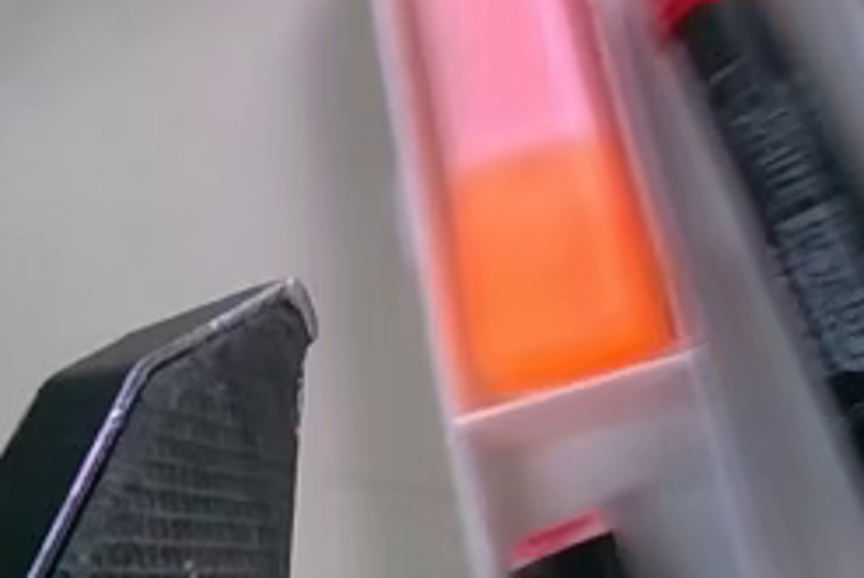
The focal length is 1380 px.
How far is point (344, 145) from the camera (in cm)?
24.2
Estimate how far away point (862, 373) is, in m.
0.196
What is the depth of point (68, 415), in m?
0.075
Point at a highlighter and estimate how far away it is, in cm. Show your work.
Position in the image: (550, 239)
Endpoints: (430, 126), (603, 83)
Apparent span = sqrt((603 - 430)**2 + (126 - 83)**2) = 178 px
Actual span ~ 2.9 cm
Depth = focal length * actual span / apparent span = 1380 * 2.9 / 178 = 22.5 cm
